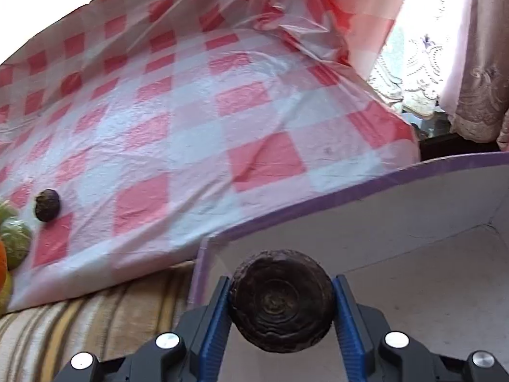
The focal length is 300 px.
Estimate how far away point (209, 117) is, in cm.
29.5
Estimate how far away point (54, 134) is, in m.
0.37
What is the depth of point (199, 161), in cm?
25.3
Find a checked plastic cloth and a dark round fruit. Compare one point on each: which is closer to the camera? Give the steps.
Checked plastic cloth: at (206, 98), depth ≈ 32.2 cm
Dark round fruit: at (280, 293), depth ≈ 10.3 cm
Compare the depths: 10.3 < 32.2
Closer: dark round fruit
